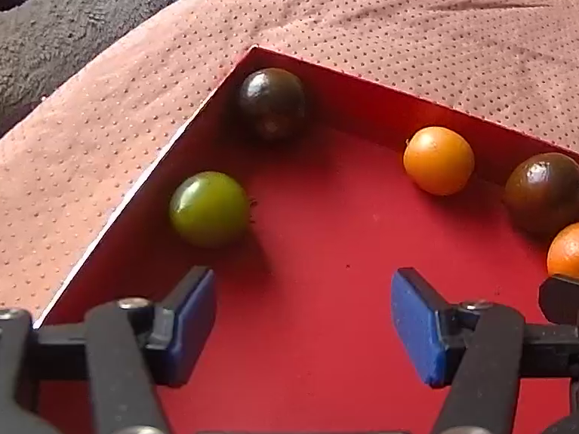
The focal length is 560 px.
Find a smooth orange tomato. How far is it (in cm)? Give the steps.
Pixel: (438, 161)
Opposite edges: (413, 134), (465, 187)
Apparent size = √((465 − 413)² + (187 − 134)²) = 74 px
True size ≈ 3.5 cm
Distance from the camera = focal length × true size / apparent size = 560 × 3.5 / 74 = 26.5 cm
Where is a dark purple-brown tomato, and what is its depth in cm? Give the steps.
Pixel: (271, 104)
Opposite edges: (270, 142), (273, 68)
Apparent size = √((273 − 270)² + (142 − 68)²) = 74 px
True size ≈ 3.4 cm
Distance from the camera = focal length × true size / apparent size = 560 × 3.4 / 74 = 25.7 cm
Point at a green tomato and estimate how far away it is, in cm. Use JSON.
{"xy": [208, 208], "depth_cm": 20.7}
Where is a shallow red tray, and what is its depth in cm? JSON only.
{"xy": [333, 359], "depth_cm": 20.0}
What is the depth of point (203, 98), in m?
0.30
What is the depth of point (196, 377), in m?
0.19
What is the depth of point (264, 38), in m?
0.34
